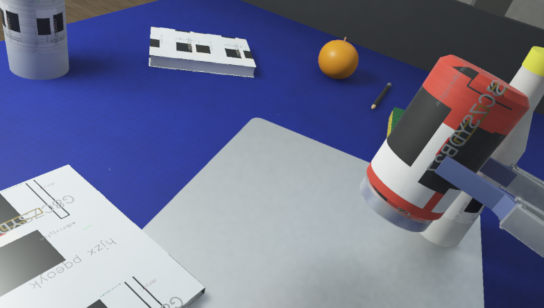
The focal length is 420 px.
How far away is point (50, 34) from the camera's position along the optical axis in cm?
55.6

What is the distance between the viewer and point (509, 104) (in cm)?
31.2

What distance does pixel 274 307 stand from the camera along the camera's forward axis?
0.374m

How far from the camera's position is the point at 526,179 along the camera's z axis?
0.382m

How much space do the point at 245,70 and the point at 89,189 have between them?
1.232ft

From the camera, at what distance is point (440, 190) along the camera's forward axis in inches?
13.69

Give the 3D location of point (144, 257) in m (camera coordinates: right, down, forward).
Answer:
(-0.114, 0.093, 0.375)

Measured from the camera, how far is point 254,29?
92.9 cm

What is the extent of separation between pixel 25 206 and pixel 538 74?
0.488m

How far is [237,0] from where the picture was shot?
106.6 cm

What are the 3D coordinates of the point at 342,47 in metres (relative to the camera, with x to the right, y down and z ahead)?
(0.128, -0.195, 0.764)

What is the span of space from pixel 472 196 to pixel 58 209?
366 millimetres

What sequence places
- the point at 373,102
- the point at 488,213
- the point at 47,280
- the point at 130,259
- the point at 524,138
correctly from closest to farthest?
the point at 47,280 < the point at 130,259 < the point at 524,138 < the point at 488,213 < the point at 373,102

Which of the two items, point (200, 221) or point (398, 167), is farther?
point (200, 221)

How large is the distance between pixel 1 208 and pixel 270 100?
1.347ft

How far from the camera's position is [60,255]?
1.175 feet

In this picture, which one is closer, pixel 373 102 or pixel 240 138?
pixel 240 138
